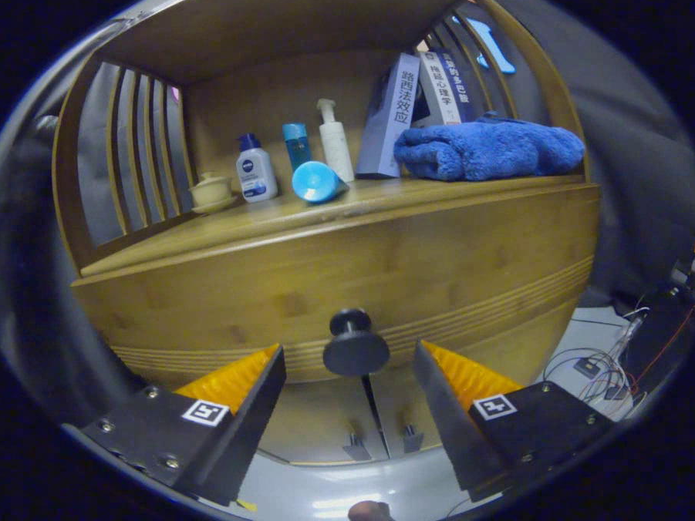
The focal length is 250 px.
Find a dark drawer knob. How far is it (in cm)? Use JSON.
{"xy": [355, 345], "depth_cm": 13.4}
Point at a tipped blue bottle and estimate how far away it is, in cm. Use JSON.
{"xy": [315, 181], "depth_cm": 17.4}
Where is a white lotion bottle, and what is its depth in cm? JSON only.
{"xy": [255, 169], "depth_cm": 37.9}
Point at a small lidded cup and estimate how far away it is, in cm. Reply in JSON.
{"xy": [211, 191], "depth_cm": 37.6}
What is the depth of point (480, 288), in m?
0.170
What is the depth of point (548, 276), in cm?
17.8
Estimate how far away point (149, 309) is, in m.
0.152
